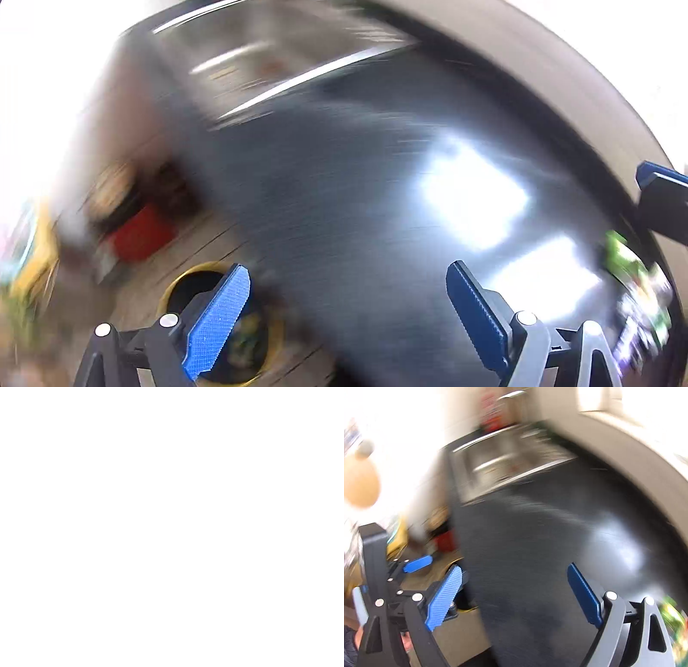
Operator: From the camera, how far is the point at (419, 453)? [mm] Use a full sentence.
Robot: The estimated depth of the point at (419, 453) from the camera is 777 mm.
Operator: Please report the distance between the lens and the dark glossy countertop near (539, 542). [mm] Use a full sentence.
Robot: The dark glossy countertop near (539, 542) lies at roughly 334 mm from the camera.
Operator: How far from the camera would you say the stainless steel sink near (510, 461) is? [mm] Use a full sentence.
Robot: The camera depth at the stainless steel sink near (510, 461) is 831 mm.
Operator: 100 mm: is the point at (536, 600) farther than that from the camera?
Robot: Yes
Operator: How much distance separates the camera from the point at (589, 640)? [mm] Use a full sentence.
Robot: The point at (589, 640) sits 198 mm from the camera.
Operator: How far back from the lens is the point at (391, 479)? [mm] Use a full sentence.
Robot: Seen from the camera, the point at (391, 479) lies at a depth of 782 mm.
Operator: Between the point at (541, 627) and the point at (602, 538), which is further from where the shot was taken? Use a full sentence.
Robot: Measured from the camera, the farther of the point at (602, 538) and the point at (541, 627) is the point at (602, 538).
